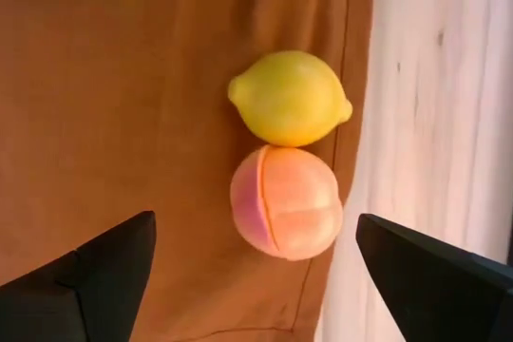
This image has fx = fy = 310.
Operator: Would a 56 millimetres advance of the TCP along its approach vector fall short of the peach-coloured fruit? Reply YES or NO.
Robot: NO
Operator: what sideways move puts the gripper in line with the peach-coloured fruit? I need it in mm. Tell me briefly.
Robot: My estimate is 17 millimetres to the right.
